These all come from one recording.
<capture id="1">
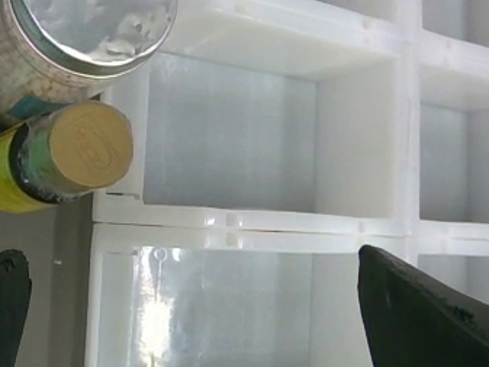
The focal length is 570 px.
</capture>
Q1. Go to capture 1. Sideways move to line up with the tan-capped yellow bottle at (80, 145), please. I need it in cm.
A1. left 3.5 cm

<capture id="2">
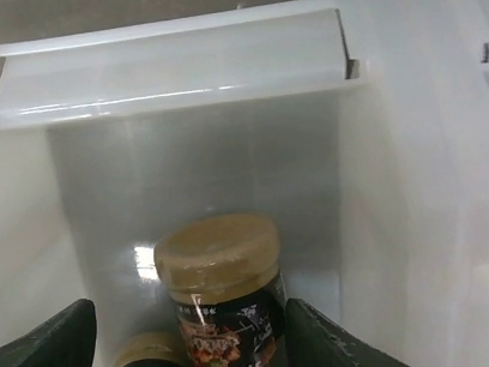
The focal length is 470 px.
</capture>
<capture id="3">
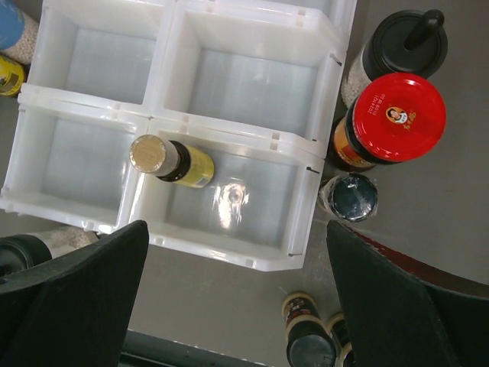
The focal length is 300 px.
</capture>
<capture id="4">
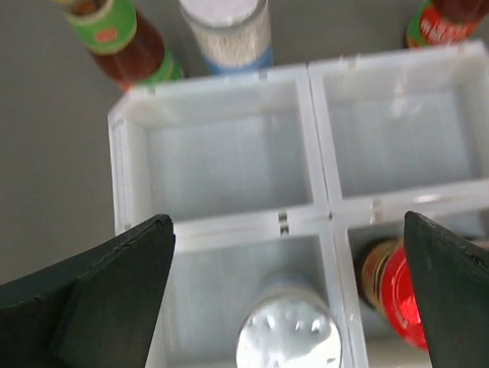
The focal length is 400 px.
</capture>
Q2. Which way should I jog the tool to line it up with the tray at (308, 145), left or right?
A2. right

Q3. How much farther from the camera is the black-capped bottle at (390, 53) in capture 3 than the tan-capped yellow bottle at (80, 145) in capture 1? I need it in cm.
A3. 6.4 cm

